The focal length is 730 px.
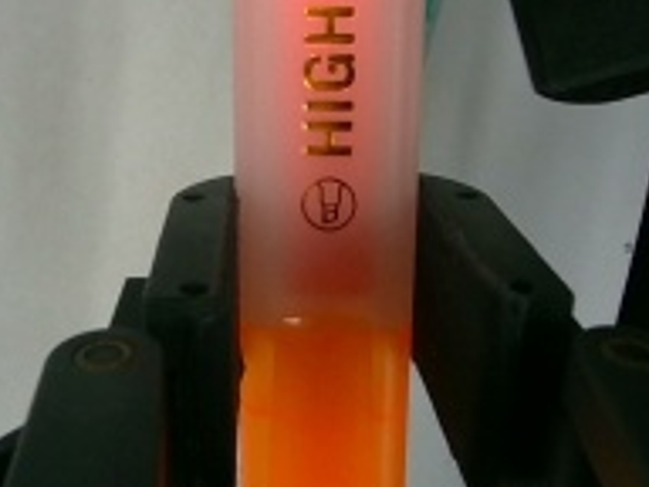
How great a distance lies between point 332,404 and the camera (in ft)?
0.28

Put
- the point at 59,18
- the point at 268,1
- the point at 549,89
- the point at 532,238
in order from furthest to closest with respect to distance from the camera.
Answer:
the point at 532,238
the point at 59,18
the point at 549,89
the point at 268,1

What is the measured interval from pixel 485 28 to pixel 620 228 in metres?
0.07

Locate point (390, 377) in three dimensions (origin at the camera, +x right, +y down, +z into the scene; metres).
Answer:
(0.007, 0.015, 0.086)

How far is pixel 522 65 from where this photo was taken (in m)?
0.20

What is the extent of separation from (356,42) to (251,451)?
0.157ft

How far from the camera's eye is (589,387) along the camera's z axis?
0.216 feet

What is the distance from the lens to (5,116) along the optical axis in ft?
0.59

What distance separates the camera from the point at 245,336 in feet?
0.28

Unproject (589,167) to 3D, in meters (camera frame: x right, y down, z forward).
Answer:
(0.075, -0.022, 0.215)

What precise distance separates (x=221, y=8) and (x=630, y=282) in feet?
0.56

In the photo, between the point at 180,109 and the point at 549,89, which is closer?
the point at 549,89

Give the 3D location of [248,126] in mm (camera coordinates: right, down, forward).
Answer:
(-8, -13, 79)

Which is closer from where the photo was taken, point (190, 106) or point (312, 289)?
point (312, 289)

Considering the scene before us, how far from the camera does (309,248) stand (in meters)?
0.08

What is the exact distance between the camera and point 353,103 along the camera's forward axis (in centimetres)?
7.6

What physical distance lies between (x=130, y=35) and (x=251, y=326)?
0.12 m

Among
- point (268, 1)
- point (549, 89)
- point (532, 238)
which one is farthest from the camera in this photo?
point (532, 238)

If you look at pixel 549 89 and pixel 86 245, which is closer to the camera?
pixel 549 89

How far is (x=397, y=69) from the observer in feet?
0.25

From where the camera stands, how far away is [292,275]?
81 mm
